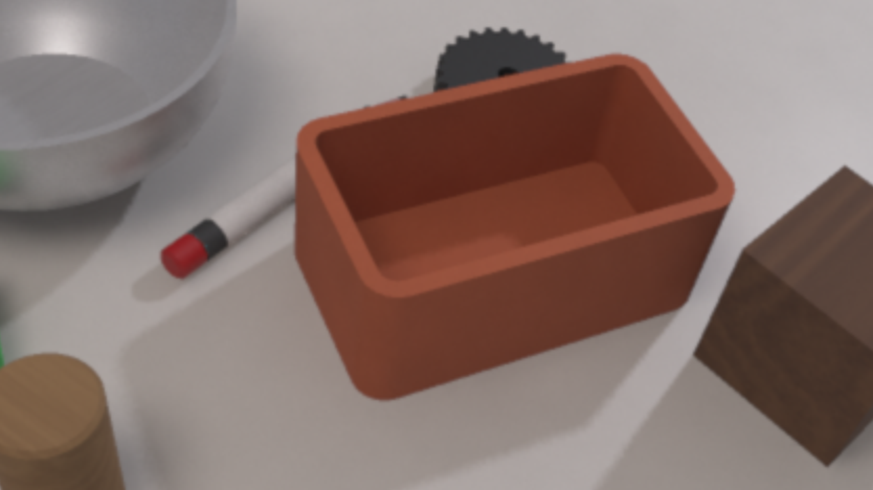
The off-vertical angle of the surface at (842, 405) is 0°.
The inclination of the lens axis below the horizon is 50°.
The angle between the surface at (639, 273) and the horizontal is 90°.
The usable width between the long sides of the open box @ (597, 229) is 5.3 centimeters.
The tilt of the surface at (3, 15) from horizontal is 48°.
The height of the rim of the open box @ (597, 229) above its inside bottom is 4.1 centimeters.
